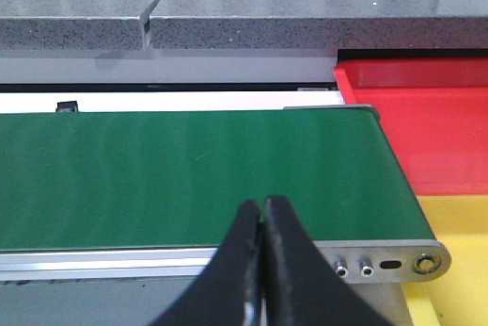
How far ahead of your fingertips is the green conveyor belt at column 64, row 180, counting only the way the gripper faces? No need to be exact. -> Roughly 166mm.
What is the separation between the fingertips and the red tray at column 474, row 125? No need to be exact. -> Looks like 433mm.
Q: lateral offset of the green conveyor belt at column 64, row 180 from the end effector's fingertips. No need to be exact. -> Maybe 131mm left.
